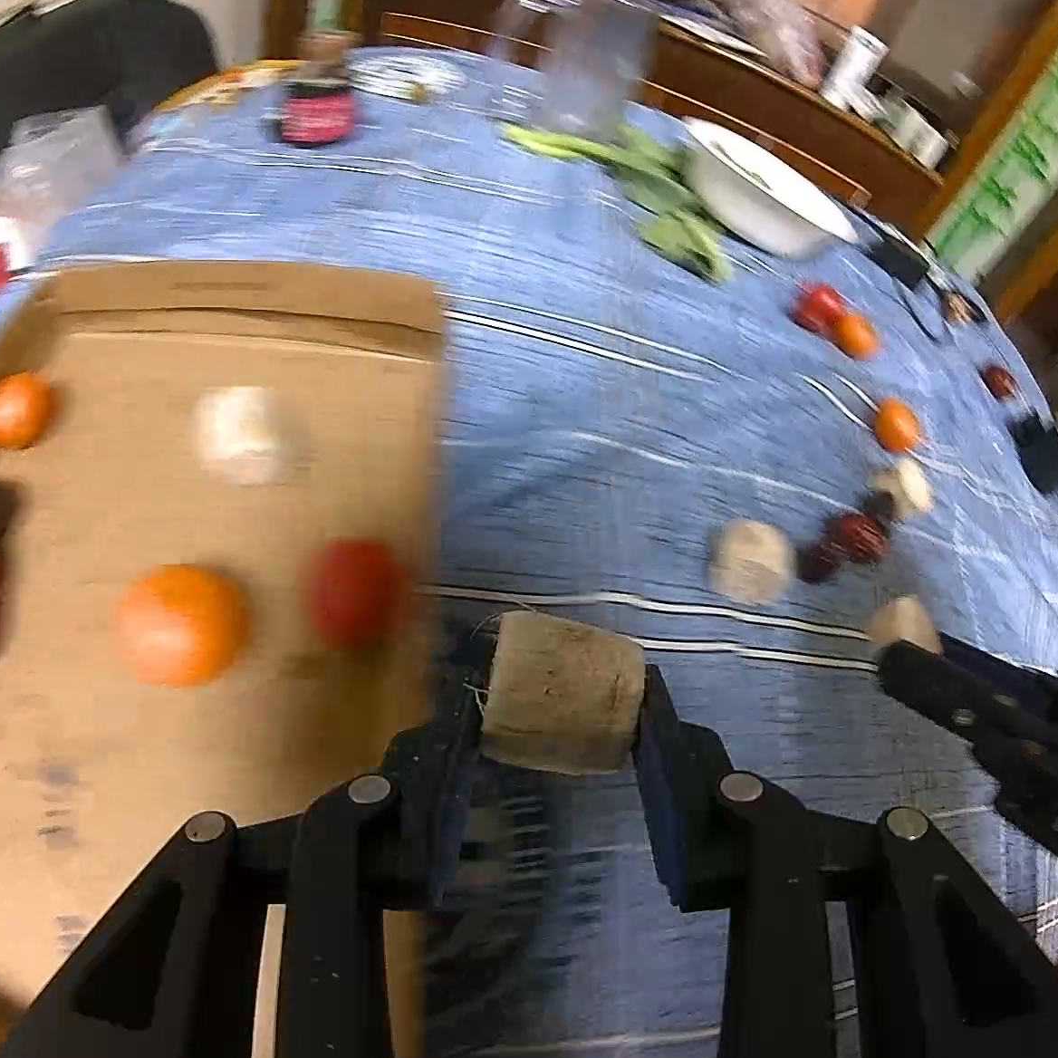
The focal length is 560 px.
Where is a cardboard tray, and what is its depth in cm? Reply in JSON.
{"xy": [241, 302], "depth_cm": 19.0}
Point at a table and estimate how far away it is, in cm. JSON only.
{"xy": [649, 416], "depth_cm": 24.4}
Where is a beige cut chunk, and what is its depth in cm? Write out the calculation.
Location: (562, 706)
Edge pixels: (487, 683), (640, 709)
Size in the image = √((640 − 487)² + (709 − 683)²) = 155 px
Actual size ≈ 3.0 cm
Distance from the camera = focal length × actual size ÷ size in the image = 560 × 3.0 ÷ 155 = 10.8 cm
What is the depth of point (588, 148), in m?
0.354
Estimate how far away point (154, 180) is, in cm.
23.7
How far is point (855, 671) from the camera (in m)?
0.214
